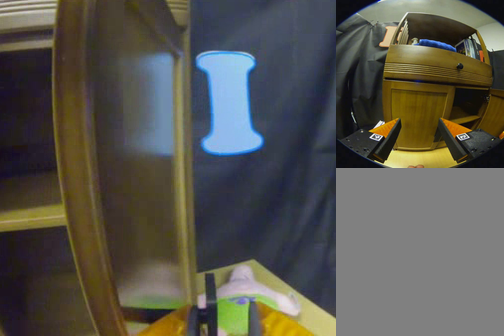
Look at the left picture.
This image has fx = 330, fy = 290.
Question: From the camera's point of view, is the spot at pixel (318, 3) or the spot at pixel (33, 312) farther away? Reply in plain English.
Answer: The spot at pixel (318, 3), by depth.

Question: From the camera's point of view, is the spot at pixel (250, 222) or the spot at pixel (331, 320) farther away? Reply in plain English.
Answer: The spot at pixel (250, 222), by depth.

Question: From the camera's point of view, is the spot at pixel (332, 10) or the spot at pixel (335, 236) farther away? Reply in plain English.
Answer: The spot at pixel (335, 236), by depth.

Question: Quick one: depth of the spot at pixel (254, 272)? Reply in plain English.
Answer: The depth is 819 millimeters.

